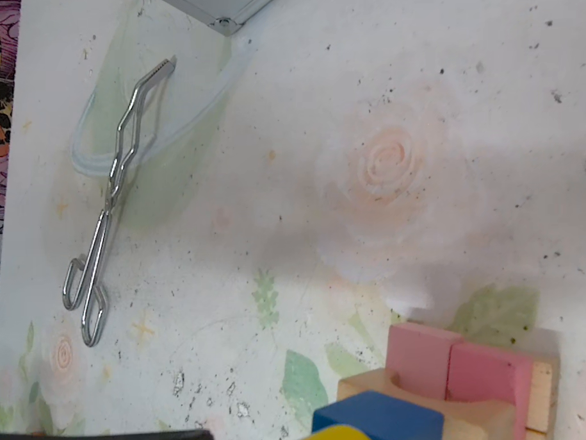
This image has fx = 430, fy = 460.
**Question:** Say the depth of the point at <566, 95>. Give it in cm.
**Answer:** The camera is 16.0 cm from the point at <566, 95>.

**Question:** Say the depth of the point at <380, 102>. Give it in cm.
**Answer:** The camera is 22.9 cm from the point at <380, 102>.

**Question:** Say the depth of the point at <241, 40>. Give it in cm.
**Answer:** The camera is 31.9 cm from the point at <241, 40>.

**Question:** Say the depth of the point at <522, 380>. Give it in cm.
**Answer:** The camera is 13.6 cm from the point at <522, 380>.

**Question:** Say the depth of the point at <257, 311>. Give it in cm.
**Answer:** The camera is 28.1 cm from the point at <257, 311>.

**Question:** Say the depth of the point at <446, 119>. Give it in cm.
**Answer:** The camera is 19.9 cm from the point at <446, 119>.

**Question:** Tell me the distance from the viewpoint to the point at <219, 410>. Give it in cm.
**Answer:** 29.8 cm, roughly.

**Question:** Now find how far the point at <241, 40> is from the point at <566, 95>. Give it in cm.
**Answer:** 22.3 cm

